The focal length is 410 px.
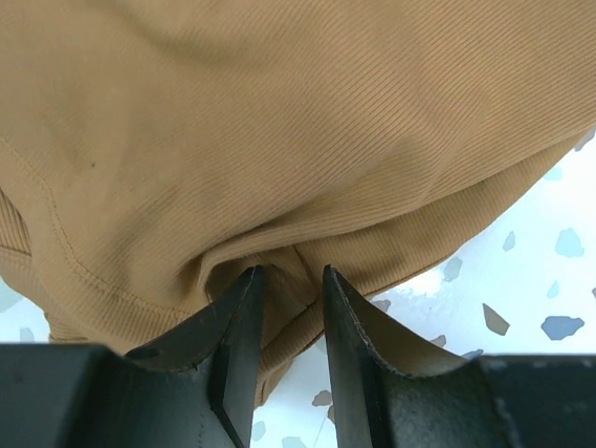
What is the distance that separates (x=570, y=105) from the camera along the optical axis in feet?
0.461

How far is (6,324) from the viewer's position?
0.178 metres

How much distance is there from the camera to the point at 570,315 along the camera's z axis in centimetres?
18.2

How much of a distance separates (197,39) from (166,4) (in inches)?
0.56

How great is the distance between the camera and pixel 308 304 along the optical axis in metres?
0.158

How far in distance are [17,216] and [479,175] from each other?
0.550 ft

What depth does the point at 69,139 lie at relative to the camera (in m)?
0.140

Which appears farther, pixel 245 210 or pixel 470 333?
pixel 470 333

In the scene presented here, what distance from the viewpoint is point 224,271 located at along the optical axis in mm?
151

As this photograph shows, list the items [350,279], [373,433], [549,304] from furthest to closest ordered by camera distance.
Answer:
[549,304] → [350,279] → [373,433]

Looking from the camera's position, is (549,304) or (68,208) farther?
(549,304)

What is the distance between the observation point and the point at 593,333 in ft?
0.603

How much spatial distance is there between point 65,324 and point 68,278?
0.104ft

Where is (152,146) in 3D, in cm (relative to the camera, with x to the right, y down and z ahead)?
(-4.7, -2.5, 13.2)

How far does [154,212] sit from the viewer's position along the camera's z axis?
130 mm

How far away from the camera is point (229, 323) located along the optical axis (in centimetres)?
9.0

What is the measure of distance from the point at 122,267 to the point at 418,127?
106 millimetres

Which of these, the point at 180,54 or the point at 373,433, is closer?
the point at 373,433

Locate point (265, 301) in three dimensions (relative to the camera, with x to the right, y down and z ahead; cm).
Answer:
(-1.2, 2.8, 15.0)

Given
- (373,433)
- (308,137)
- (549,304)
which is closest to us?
(373,433)

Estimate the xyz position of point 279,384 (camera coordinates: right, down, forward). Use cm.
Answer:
(-0.9, 7.3, 18.8)

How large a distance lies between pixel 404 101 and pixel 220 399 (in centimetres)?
9.5

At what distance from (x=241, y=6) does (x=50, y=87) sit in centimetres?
7.2
